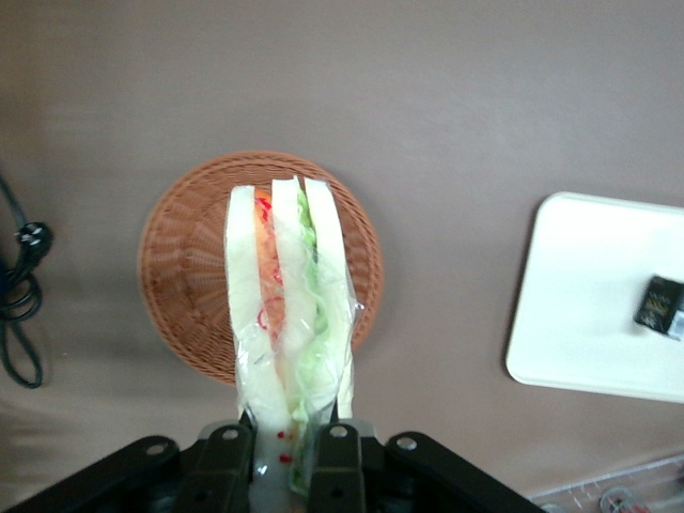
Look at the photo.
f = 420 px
### quick check: pixel column 368, row 159 or the sandwich at column 286, row 309 closer to cam? Tell me briefly.
The sandwich at column 286, row 309, I think.

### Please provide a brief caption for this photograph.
Gripper holding a wrapped sandwich over a basket

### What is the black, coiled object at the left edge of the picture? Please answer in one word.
Cable

### Less than 700 mm from the camera: is that where the point at column 192, row 266 is?
Yes.

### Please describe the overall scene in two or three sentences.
A black gripper holds a plastic-wrapped sandwich above a round, reddish-brown woven basket on a plain greyish surface. A coiled black cable lies at the left, and a white tray with a small black item on it is at the right. Part of a clear container is visible in the lower right corner.

### Find the distance between the box at column 659, row 304 and the camera. Use mm. Tell me briefly.
The box at column 659, row 304 sits about 538 mm away.

